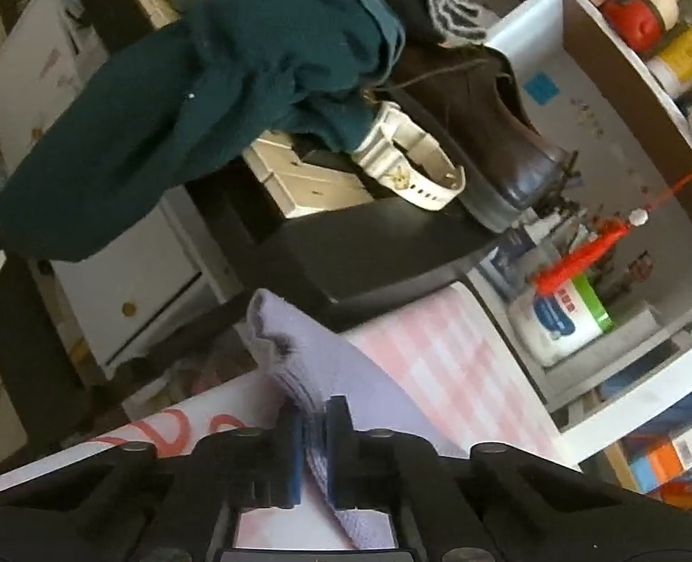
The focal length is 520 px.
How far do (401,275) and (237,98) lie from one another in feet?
0.416

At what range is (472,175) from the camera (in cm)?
39.2

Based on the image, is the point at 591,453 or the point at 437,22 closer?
the point at 437,22

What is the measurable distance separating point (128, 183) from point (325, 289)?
0.356 ft

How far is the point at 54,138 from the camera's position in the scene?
9.47 inches

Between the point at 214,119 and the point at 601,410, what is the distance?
0.447 meters

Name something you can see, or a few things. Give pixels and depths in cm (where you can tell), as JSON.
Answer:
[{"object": "brown leather shoe", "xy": [498, 133], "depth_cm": 38.2}, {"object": "white strap", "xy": [408, 153]}, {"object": "soft lilac knitted sweater", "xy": [318, 368]}, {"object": "dark green fleece garment", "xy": [214, 84], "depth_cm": 22.0}]

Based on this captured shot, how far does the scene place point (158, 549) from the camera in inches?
2.31

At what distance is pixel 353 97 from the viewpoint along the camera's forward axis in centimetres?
29.8

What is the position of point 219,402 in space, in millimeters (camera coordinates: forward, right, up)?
(145, -37, -36)

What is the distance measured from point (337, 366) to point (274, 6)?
174 millimetres

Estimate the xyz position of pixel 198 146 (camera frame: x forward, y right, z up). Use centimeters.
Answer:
(22.6, -6.7, 6.2)

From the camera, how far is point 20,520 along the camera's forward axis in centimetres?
5.8

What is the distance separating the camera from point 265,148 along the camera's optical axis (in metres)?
0.253

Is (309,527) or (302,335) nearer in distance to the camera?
(309,527)

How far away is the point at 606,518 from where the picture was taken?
2.52 inches

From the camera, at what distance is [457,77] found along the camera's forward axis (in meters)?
0.396
